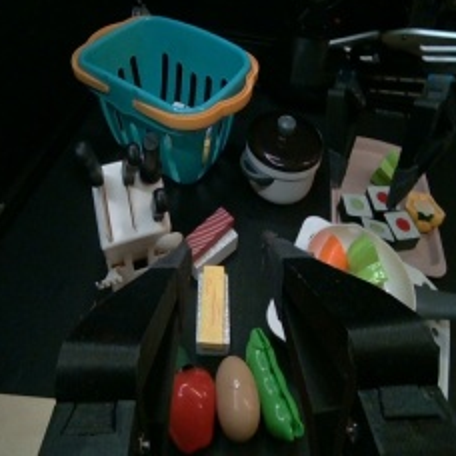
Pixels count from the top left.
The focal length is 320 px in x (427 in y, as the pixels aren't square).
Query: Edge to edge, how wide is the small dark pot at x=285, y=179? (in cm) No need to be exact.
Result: 11 cm
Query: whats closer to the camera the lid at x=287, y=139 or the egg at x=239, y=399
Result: the egg
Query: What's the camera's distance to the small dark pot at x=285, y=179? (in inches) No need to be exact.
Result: 18 in
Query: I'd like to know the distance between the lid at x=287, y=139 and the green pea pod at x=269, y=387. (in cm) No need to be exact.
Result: 28 cm
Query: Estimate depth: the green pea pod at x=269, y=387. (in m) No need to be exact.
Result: 0.31 m
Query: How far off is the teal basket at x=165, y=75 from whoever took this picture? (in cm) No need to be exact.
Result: 62 cm
